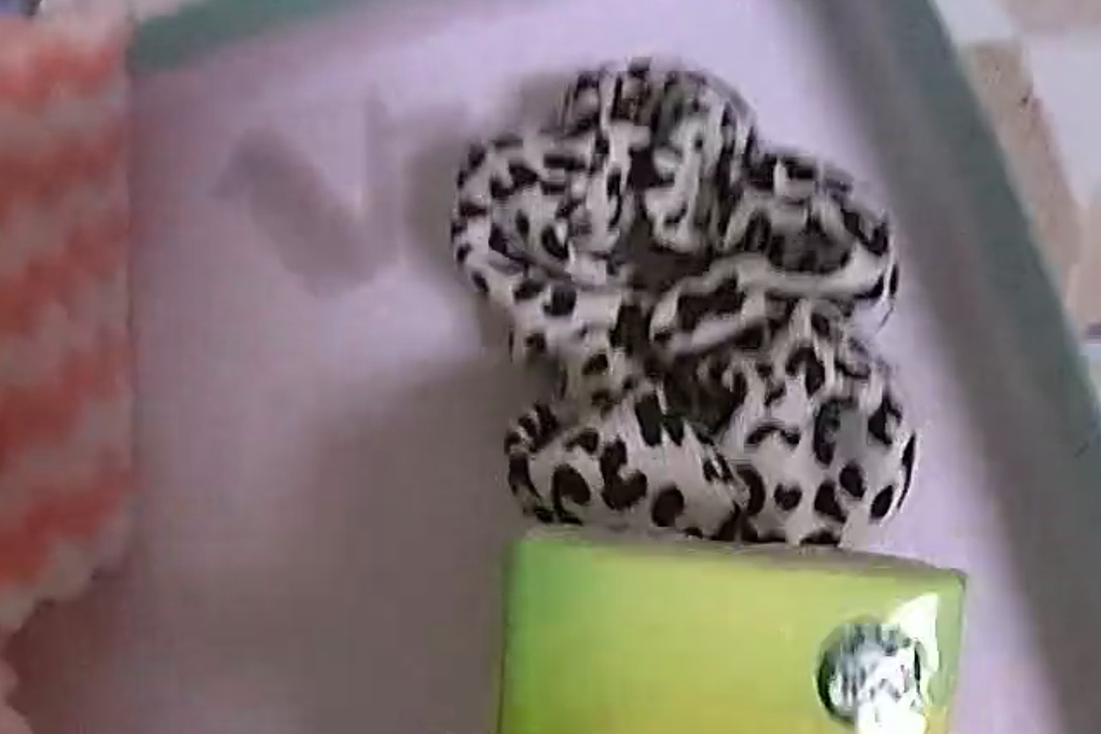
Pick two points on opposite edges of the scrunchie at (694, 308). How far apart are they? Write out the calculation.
Physical size ≈ 5.7 cm
Edges: (503, 327), (896, 286)
Size in pixels = √((896 − 503)² + (327 − 286)²) = 395 px
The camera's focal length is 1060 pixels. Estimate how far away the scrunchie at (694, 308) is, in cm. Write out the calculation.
Depth = focal length × physical size / size in pixels = 1060 × 5.7 / 395 = 15.3 cm
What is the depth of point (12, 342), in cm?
14.1
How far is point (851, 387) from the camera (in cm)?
13.7
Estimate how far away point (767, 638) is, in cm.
10.2
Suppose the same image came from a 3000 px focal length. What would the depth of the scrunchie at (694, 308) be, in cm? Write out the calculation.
Depth = focal length × physical size / size in pixels = 3000 × 5.7 / 395 = 43.3 cm
